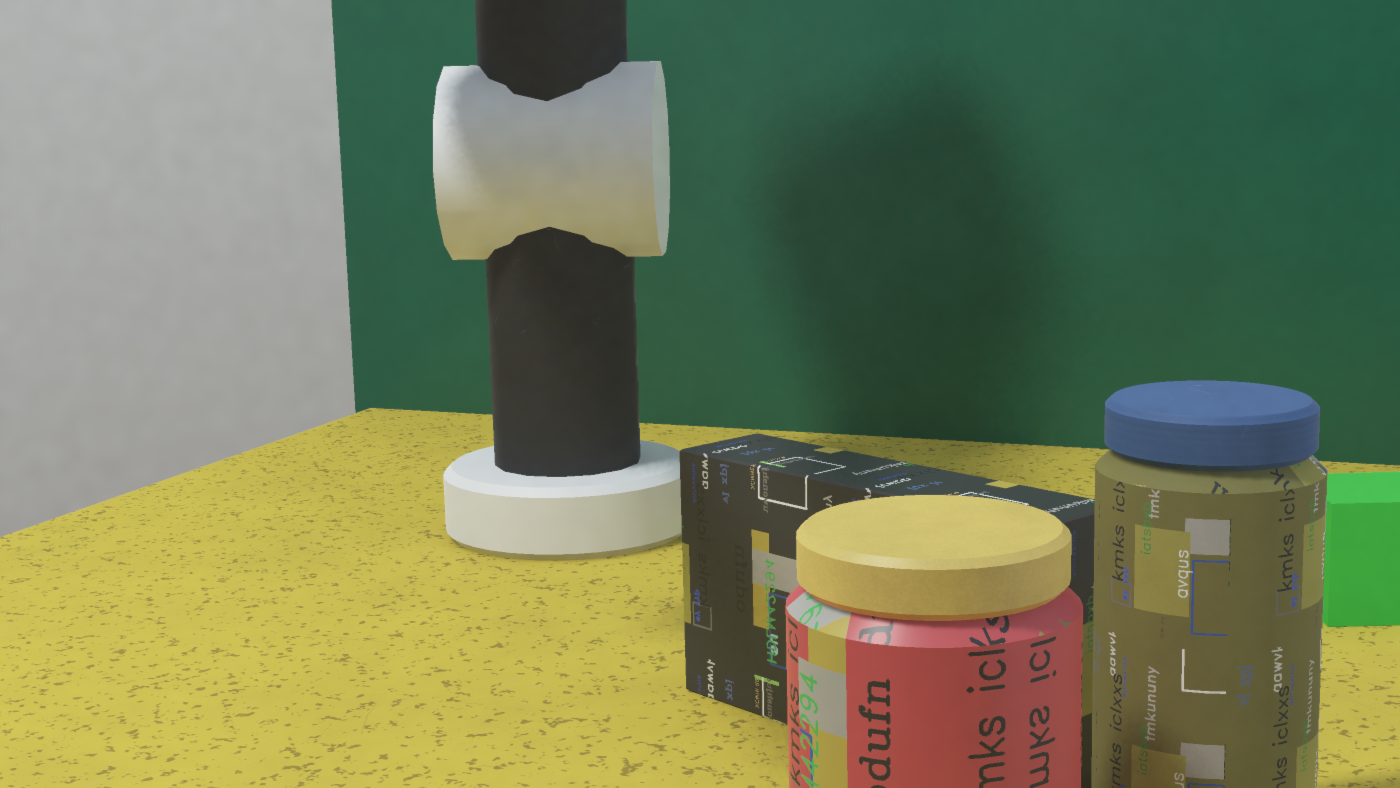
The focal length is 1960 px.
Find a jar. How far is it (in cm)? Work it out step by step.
Position in the image: (1208, 588)
Edges: (1094, 583), (1323, 586)
Apparent span = sqrt((1323 - 1094)**2 + (586 - 583)**2) = 229 px
Physical span ~ 6.1 cm
Depth = focal length * physical span / apparent span = 1960 * 6.1 / 229 = 52.2 cm
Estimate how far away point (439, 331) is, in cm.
127.7
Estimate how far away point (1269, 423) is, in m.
0.52
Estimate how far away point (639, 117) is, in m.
0.89
